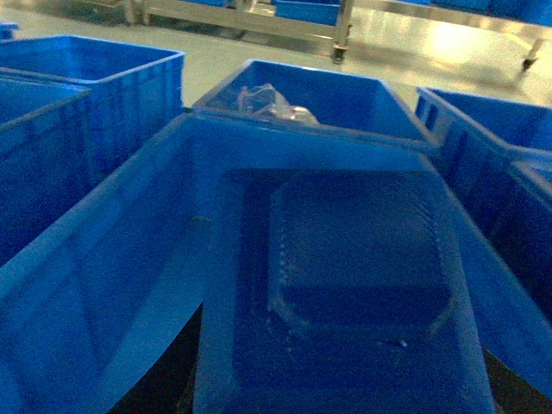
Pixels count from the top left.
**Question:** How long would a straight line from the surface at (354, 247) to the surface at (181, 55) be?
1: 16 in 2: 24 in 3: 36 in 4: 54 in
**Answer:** 3

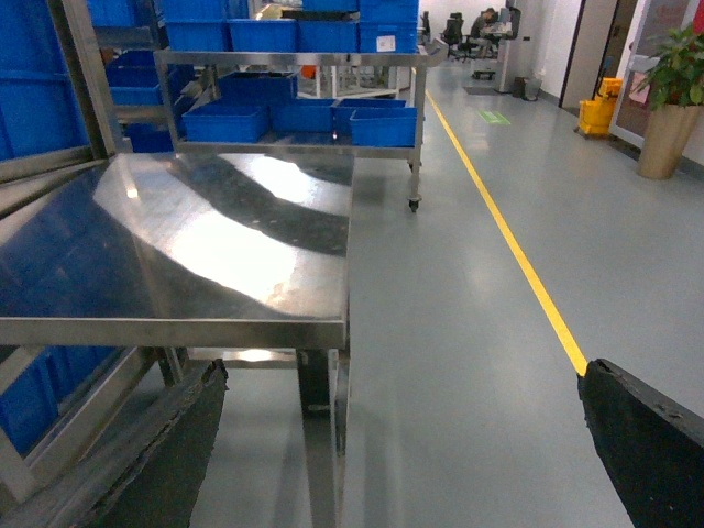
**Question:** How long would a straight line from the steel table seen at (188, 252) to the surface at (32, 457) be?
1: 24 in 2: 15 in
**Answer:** 1

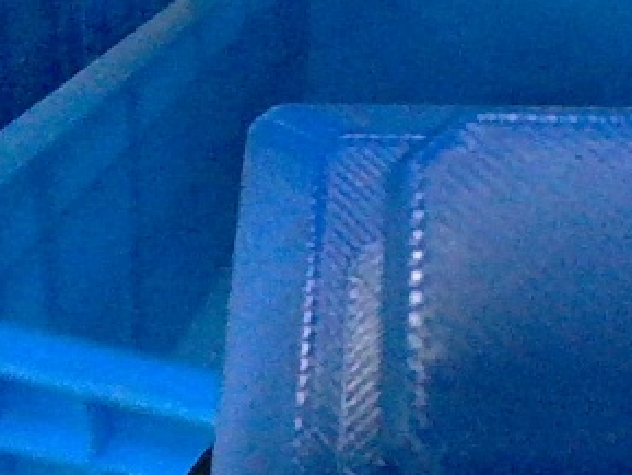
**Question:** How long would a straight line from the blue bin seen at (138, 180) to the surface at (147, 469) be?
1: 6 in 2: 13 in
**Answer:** 1

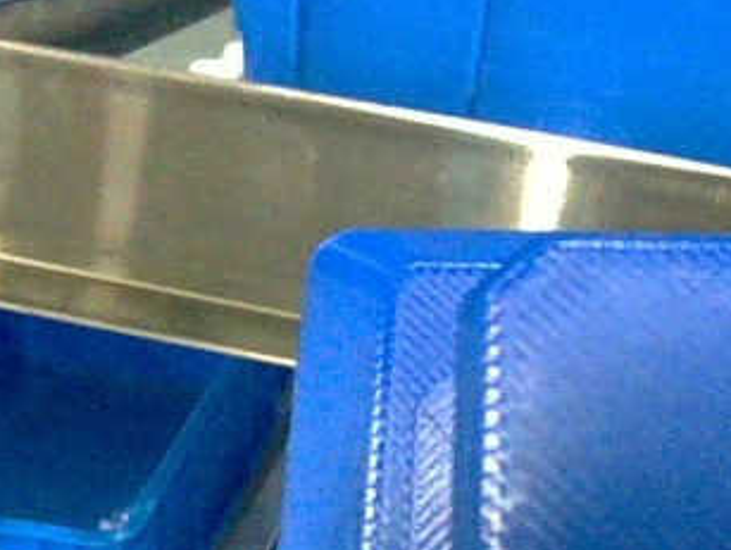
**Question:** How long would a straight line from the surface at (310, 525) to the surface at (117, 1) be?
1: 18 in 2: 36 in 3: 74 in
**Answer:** 1

